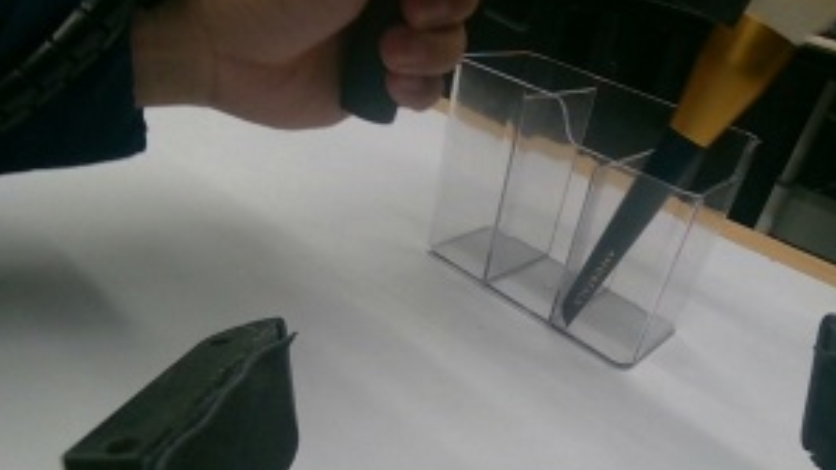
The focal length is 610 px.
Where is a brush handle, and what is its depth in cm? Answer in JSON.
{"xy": [674, 161], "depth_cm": 23.8}
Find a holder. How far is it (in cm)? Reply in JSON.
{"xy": [553, 130], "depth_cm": 25.1}
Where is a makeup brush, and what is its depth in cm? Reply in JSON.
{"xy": [803, 1], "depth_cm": 19.7}
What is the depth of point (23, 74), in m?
0.181
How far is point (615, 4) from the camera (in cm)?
116.2
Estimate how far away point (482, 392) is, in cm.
24.2
